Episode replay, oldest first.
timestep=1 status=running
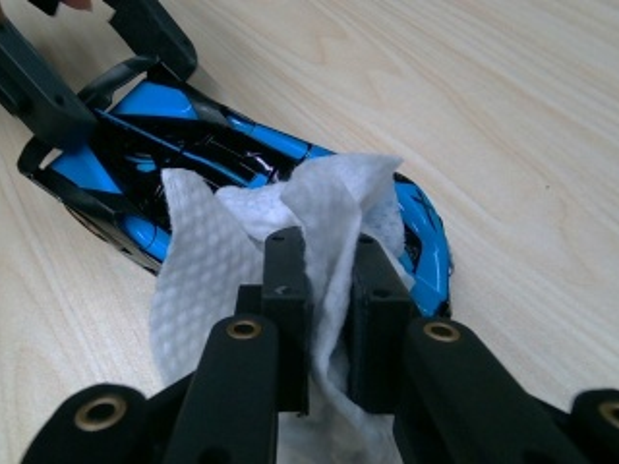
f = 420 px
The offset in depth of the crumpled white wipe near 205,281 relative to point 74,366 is -4 cm.
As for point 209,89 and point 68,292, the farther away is point 209,89.
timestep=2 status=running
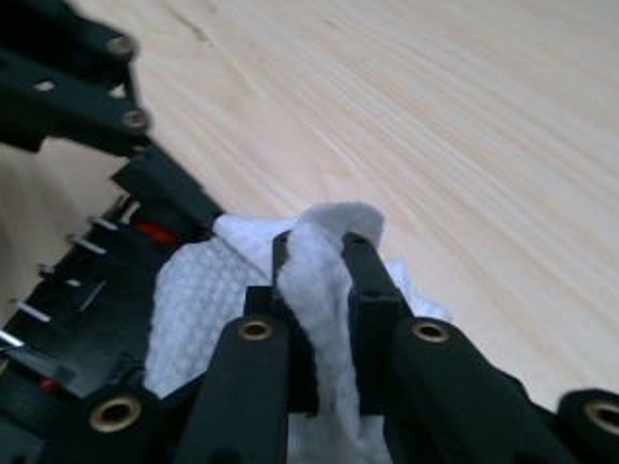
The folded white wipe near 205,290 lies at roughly 9 cm from the camera.
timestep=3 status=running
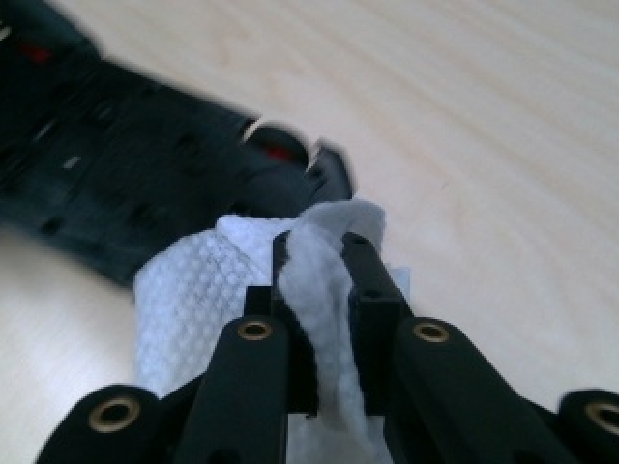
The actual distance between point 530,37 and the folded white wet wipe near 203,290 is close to 21 cm.
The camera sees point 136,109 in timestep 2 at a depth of 12 cm.
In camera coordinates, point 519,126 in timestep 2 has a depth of 23 cm.
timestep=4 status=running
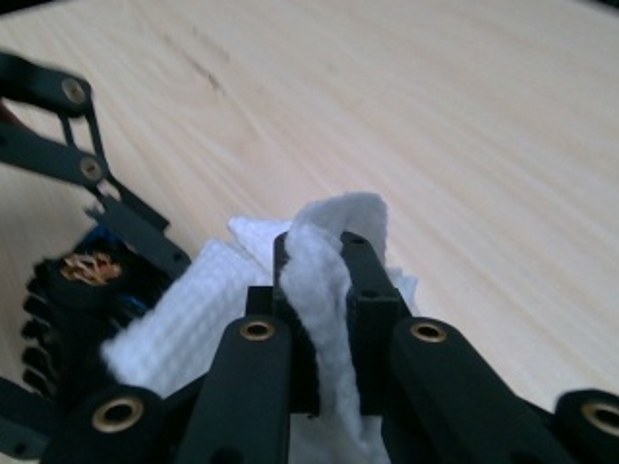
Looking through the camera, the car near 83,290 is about 12 cm away.
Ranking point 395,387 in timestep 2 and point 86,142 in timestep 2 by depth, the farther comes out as point 86,142 in timestep 2.
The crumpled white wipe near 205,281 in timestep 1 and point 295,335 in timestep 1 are 3 cm apart.
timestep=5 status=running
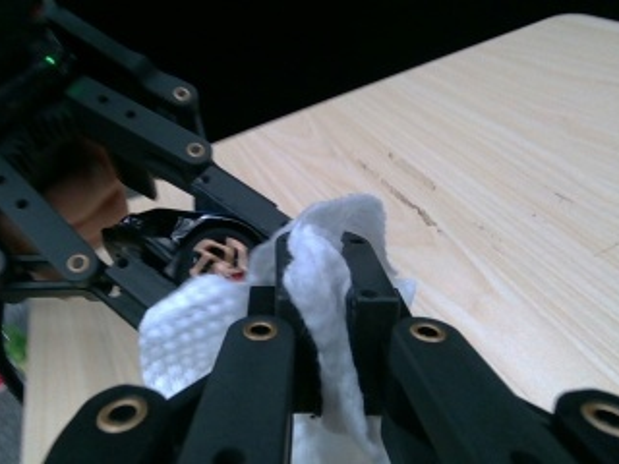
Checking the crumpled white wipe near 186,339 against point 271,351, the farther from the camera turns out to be the crumpled white wipe near 186,339.
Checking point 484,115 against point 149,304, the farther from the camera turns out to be point 484,115.
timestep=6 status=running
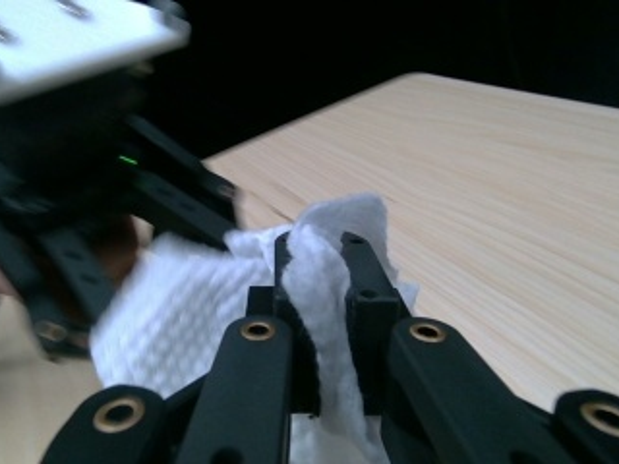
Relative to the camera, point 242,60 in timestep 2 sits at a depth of 25 cm.
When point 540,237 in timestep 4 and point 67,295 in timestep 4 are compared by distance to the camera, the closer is point 67,295 in timestep 4.
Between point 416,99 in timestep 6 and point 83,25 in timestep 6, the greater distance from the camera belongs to point 416,99 in timestep 6.
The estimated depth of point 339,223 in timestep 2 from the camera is 9 cm.
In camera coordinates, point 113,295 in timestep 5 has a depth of 11 cm.
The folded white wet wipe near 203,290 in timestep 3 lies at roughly 9 cm from the camera.
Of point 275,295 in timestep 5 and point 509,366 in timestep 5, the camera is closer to point 275,295 in timestep 5.
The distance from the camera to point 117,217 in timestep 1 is 13 cm.
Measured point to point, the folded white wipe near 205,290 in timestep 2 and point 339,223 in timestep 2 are 3 cm apart.
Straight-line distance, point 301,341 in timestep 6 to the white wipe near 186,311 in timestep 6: 3 cm.
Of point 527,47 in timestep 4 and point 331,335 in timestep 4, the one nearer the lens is point 331,335 in timestep 4.
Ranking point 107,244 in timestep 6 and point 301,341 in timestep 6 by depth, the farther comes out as point 107,244 in timestep 6.
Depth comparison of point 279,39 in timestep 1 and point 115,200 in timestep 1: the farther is point 279,39 in timestep 1.
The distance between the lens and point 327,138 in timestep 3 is 17 cm.
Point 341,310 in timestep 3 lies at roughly 8 cm from the camera.
